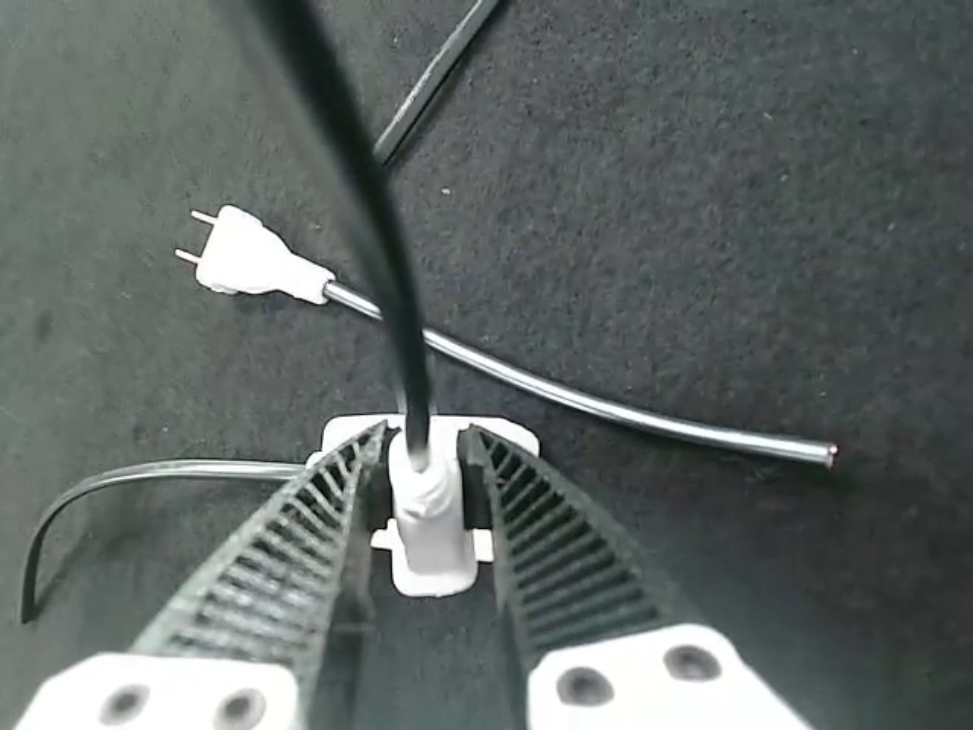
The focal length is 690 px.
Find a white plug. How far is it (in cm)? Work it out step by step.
Position in the image: (245, 257)
Edge pixels: (243, 293), (270, 230)
Size in pixels = √((270 - 243)² + (293 - 230)²) = 69 px
True size ≈ 2.0 cm
Depth = focal length × true size / size in pixels = 690 × 2.0 / 69 = 20.0 cm
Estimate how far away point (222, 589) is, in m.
0.089
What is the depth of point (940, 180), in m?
0.138
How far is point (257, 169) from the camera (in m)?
0.214
